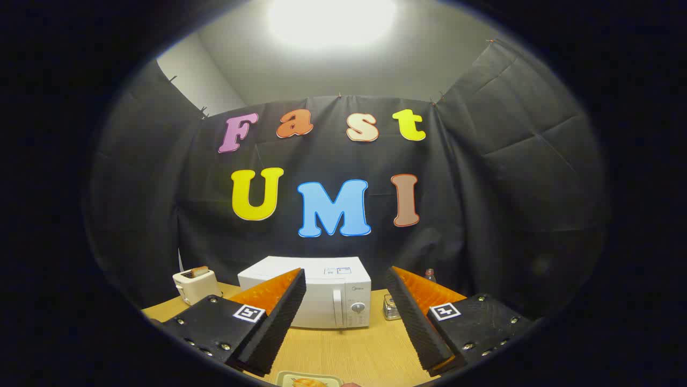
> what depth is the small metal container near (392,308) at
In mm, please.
Around 476 mm.
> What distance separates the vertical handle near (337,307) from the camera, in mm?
Around 400 mm.
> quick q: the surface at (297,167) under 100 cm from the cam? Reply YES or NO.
YES.
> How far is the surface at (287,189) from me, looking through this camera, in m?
Around 0.838 m.
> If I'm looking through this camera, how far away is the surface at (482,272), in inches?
Around 22.2 in.
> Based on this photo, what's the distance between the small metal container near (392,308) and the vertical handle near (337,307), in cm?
Around 20.9 cm.
